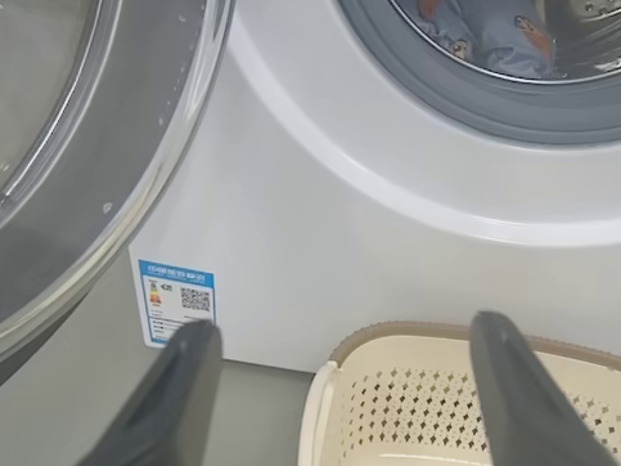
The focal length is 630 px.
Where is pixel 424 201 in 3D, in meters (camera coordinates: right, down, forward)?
(0.082, -0.022, 0.444)

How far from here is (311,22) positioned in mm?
380

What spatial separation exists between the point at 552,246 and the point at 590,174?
5.8 cm

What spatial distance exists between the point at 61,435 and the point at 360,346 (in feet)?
0.860

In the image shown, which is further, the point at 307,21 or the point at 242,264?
the point at 242,264

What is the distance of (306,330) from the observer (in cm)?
53.3

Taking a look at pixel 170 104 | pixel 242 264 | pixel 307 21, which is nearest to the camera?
pixel 170 104

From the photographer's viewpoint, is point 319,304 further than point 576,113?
Yes

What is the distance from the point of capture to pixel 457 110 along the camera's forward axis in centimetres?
40.1

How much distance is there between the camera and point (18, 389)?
0.562 m

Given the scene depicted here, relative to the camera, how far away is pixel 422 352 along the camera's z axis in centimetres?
48.3

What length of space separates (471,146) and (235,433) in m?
0.311

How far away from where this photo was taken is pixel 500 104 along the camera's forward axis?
1.309ft

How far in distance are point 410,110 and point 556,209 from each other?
129 mm

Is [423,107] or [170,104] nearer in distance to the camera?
[170,104]

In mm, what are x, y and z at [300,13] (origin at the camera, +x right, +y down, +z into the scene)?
(-6, -132, 377)

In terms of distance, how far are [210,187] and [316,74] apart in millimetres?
116

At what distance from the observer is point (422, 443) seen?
1.738 ft

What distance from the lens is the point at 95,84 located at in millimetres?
262

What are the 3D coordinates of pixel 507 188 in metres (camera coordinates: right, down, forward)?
(0.138, -0.031, 0.430)

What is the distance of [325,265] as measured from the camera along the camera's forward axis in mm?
483

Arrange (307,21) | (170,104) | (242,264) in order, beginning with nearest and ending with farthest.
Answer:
(170,104), (307,21), (242,264)

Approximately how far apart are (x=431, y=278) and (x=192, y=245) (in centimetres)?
18.6
